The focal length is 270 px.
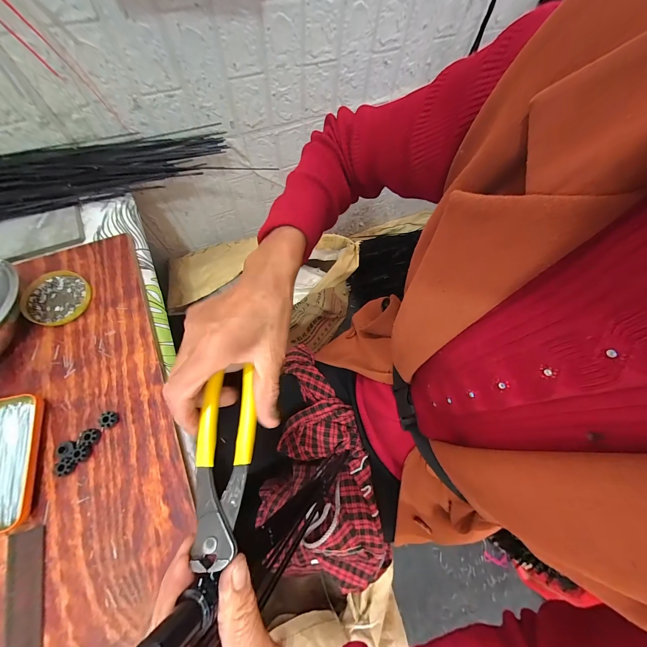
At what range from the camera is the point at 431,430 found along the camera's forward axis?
0.938 feet

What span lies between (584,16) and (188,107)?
0.627 meters

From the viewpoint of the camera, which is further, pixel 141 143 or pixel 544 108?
pixel 141 143

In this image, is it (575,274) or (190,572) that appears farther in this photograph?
(190,572)

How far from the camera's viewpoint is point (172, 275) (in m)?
0.757

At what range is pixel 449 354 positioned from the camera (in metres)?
0.221

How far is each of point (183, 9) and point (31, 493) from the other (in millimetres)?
711

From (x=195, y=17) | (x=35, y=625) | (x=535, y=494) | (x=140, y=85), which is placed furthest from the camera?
(x=140, y=85)

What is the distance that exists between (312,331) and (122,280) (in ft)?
2.374

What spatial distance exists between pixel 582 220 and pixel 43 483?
54.1 centimetres

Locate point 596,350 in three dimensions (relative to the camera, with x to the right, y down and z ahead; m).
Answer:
(0.134, 0.013, 0.134)

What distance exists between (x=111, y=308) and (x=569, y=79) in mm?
522

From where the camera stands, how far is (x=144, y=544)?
0.306 m

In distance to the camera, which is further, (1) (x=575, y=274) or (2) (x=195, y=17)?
(2) (x=195, y=17)

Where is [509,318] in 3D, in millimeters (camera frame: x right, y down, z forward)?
(117, -3, 173)

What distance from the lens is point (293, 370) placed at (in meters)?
0.517

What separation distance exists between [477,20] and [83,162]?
2.749 ft

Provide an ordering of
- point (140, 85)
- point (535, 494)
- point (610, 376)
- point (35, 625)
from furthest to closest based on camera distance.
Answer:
point (140, 85)
point (35, 625)
point (535, 494)
point (610, 376)

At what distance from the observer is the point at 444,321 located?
201 mm

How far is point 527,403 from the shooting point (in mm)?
171

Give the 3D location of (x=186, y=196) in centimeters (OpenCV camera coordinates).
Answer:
(-34.8, -32.3, 69.9)

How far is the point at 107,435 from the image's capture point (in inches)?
13.49

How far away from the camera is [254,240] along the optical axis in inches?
29.42
